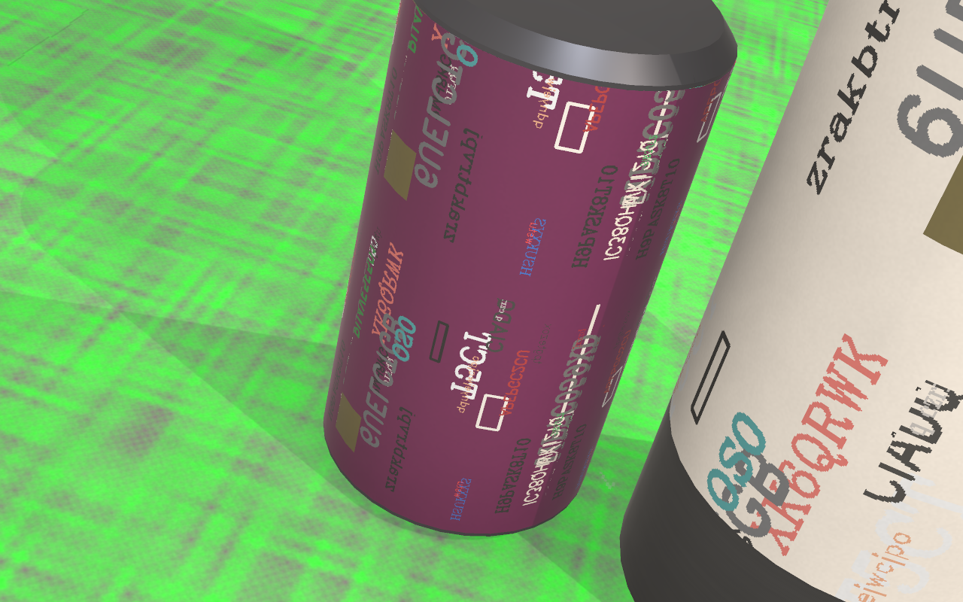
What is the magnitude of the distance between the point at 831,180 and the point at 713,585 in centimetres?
9.0

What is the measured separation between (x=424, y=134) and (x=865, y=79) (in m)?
0.079

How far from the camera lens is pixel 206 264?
13.40 inches

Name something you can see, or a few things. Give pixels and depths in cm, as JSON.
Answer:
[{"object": "can", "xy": [513, 245], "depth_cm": 22.7}]

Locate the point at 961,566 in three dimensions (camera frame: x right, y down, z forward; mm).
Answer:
(88, 48, 220)

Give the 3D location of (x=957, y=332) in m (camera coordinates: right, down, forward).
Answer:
(0.077, 0.005, 0.196)

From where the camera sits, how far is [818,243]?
20.9cm

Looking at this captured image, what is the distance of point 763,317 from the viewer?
224 millimetres

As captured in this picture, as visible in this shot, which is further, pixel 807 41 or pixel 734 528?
pixel 807 41

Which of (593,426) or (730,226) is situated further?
(730,226)

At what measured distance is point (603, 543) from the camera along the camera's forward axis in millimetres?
285

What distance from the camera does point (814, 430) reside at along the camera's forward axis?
218 mm

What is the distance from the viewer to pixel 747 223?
0.235 metres

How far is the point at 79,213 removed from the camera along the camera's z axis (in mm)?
347

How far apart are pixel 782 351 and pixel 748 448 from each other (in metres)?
0.022

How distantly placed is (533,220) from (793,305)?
49mm

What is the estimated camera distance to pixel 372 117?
433 millimetres

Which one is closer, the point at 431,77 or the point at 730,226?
the point at 431,77
